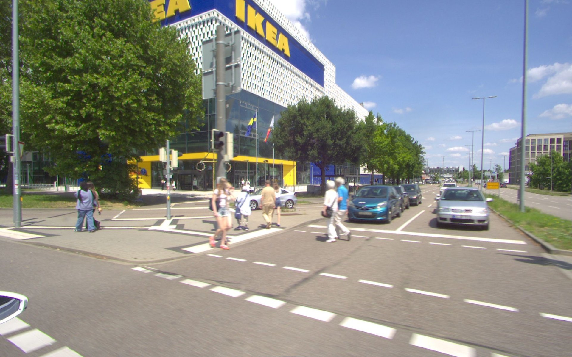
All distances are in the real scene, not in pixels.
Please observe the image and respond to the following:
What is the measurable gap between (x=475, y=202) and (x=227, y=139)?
345 inches

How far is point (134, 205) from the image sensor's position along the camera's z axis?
69.1ft

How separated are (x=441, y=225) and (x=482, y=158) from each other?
34.2 meters

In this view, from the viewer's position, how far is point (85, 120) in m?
20.4

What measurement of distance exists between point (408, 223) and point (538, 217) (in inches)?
206

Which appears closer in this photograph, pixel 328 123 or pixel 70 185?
pixel 328 123

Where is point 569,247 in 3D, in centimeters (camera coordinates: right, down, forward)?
(658, 142, 680)

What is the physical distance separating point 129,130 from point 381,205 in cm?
1855

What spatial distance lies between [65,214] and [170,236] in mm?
9708

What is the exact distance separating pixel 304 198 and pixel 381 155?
32.5 meters

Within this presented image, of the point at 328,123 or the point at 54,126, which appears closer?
the point at 54,126

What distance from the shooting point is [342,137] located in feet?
97.9

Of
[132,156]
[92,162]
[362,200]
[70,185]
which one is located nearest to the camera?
[362,200]

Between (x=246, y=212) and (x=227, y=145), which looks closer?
(x=227, y=145)

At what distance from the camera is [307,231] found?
393 inches

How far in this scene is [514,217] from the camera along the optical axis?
11806 mm

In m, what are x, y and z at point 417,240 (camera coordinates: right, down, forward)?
(3.67, 1.51, 8.17)

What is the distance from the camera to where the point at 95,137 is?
20903 millimetres

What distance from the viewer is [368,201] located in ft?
38.3

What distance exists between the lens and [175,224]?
38.4ft

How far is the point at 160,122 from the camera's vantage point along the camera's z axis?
2278cm

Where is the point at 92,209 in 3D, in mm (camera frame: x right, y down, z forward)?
(-6428, 813, 9696)

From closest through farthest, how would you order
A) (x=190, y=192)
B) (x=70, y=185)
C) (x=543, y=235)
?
(x=543, y=235) < (x=190, y=192) < (x=70, y=185)
